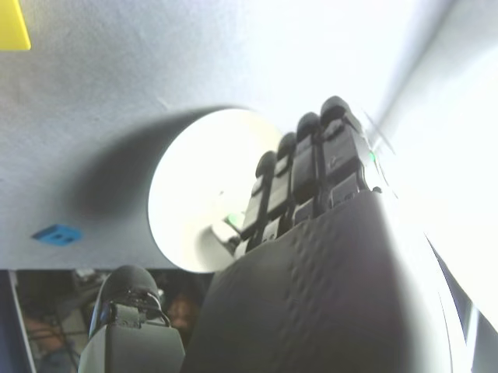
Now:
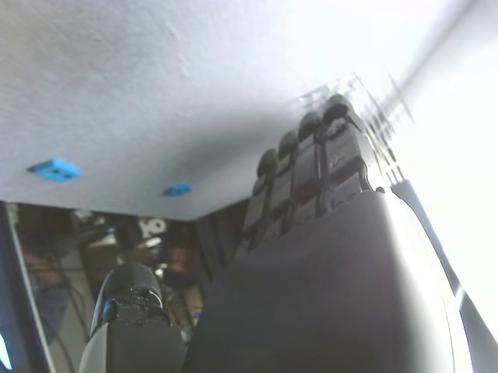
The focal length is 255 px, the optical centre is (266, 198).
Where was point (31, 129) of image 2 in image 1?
[35, 200]
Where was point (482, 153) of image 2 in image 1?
[466, 173]
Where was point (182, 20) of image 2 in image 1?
[170, 94]
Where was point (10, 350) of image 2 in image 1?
out of view
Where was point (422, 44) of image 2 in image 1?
[389, 84]
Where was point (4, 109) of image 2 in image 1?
[11, 186]
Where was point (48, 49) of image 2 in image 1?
[52, 131]
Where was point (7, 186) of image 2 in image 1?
[11, 255]
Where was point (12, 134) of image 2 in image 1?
[18, 206]
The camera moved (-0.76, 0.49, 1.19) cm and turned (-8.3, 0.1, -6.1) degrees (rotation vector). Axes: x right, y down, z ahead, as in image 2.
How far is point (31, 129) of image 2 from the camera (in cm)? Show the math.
Match in image 1: (35, 200)
Lens distortion: small
Without the rotation = (35, 200) rotated by (8.3, -0.1, 6.1) degrees = (33, 138)
Shift in y = 138 - 129 = 9 px, too small to triangulate
Depth ≈ 21.0 cm
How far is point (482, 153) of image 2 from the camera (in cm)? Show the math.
Match in image 1: (466, 173)
Lens distortion: small
Without the rotation = (466, 173) rotated by (8.3, -0.1, 6.1) degrees = (473, 157)
Shift in x = 473 - 482 = -9 px, too small to triangulate
Depth ≈ 40.5 cm
